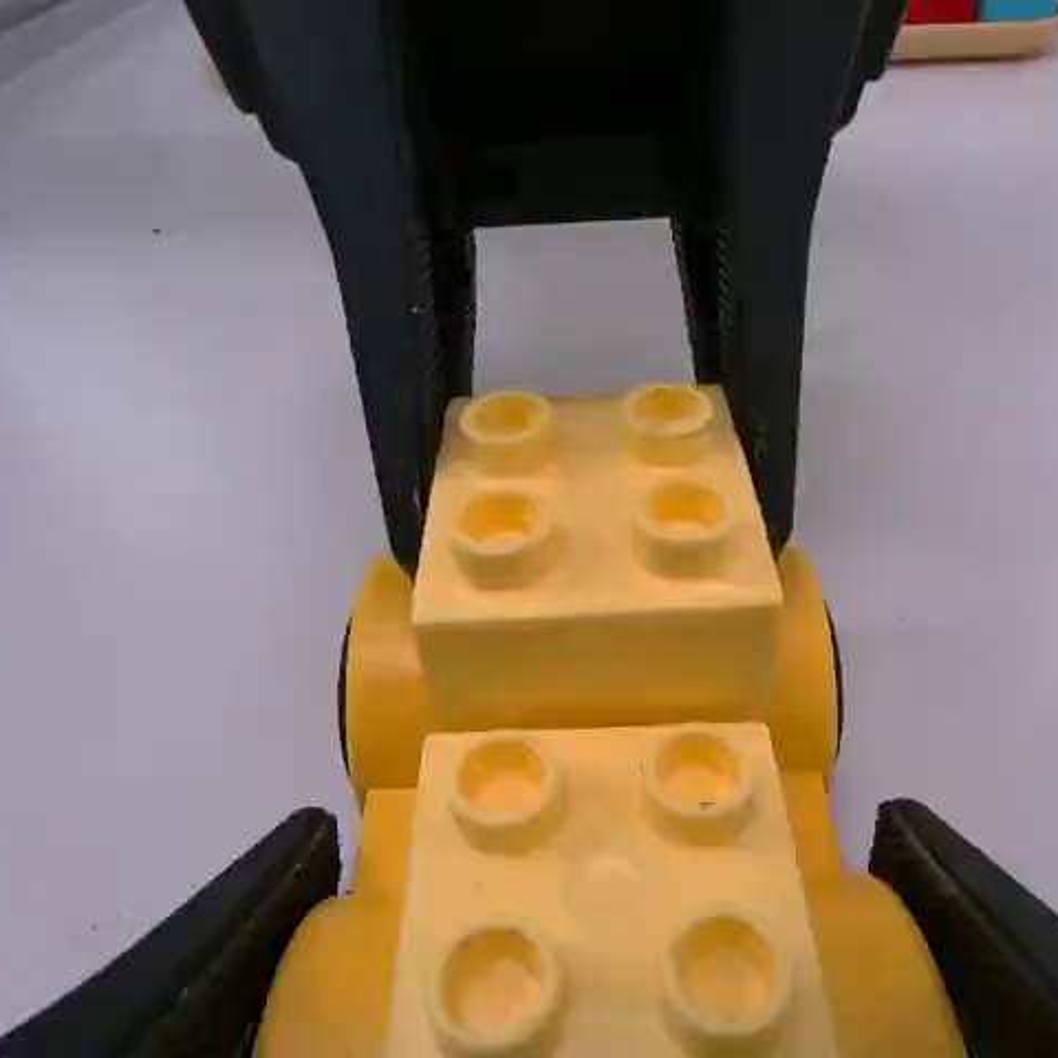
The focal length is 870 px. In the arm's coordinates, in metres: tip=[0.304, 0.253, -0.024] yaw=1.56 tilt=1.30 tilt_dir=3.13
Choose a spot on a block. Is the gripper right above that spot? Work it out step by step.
Block: at (607, 902)
Spot straight below the gripper: (619, 856)
Gap right in the image: about -0.001 m
Gap up in the image: about -0.017 m
Image right, in the arm's axes = (cos(yaw), sin(yaw)) = (cos(1.56), sin(1.56)) = (0.011, 1.000)
Image up, in the arm's axes = (-sin(yaw), cos(yaw)) = (-1.000, 0.011)
Move = gap right * image right + gap up * image up = -0.001 * (0.011, 1.000) + (-0.017) * (-1.000, 0.011) = (0.017, -0.001) m
Goal = tip + move = (0.304, 0.253) + (0.017, -0.001) = (0.321, 0.252) m
Distance to move = sqrt(0.017^2 + (-0.001)^2) = 0.017 m
Lined up (within 0.02 m)? 0.017 < 0.02, so yes
